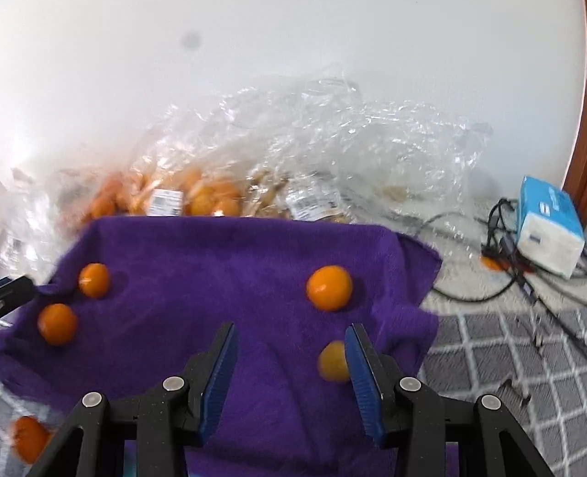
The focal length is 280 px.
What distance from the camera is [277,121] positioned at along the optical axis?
0.316 metres

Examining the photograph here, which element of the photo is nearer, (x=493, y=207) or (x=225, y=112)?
(x=225, y=112)

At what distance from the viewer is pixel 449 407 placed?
59mm

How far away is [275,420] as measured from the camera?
0.144 meters

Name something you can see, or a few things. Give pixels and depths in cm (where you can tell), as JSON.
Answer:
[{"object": "small mandarin", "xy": [333, 361], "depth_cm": 15.8}, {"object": "blue-white box", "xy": [550, 226]}]

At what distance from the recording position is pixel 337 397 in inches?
6.10

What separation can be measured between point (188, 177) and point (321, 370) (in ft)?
0.881

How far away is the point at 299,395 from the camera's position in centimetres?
15.8

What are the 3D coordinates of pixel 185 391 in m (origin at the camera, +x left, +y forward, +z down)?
(0.030, 0.065, 0.042)

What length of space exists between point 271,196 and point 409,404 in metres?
0.246

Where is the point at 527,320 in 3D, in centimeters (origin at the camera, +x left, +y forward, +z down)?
(-21.1, 18.1, 6.9)

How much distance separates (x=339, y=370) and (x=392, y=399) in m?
0.099

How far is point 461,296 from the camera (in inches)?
8.42

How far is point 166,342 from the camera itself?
189mm

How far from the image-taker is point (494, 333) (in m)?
0.174

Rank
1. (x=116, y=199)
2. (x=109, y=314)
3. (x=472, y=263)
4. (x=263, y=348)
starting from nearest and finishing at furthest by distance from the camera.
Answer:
(x=263, y=348) < (x=109, y=314) < (x=472, y=263) < (x=116, y=199)

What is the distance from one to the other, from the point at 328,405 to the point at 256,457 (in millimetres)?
55

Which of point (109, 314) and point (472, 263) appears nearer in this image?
point (109, 314)
